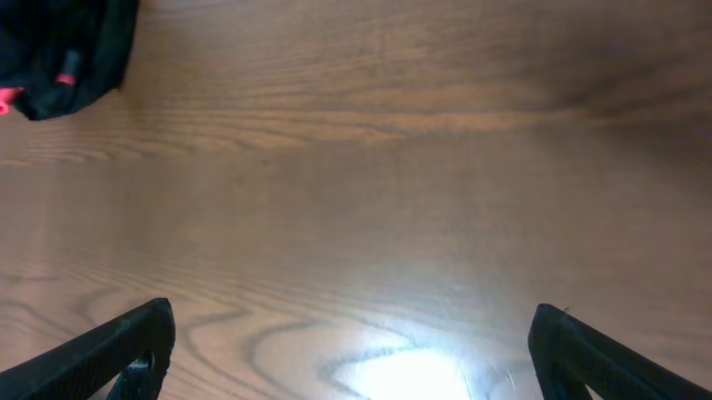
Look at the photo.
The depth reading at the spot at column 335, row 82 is 37.7 cm.
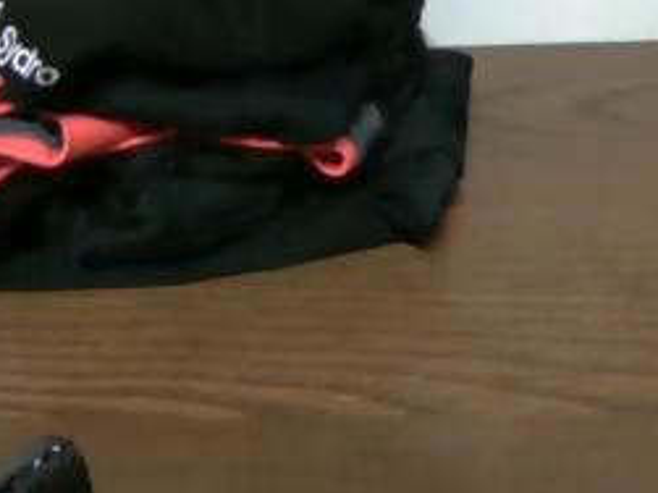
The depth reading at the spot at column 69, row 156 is 37.7 cm.
